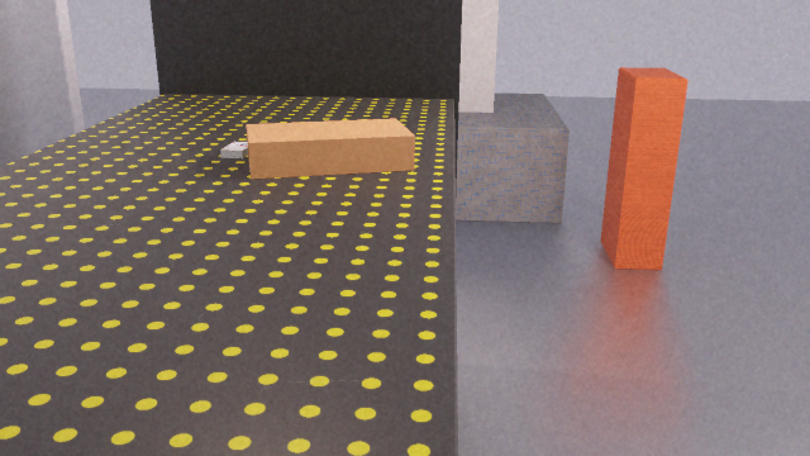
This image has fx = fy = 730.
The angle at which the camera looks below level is 20°.
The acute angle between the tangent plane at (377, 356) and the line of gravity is 90°.
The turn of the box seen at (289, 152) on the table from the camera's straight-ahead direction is 77°.
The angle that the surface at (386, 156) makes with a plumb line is 0°.
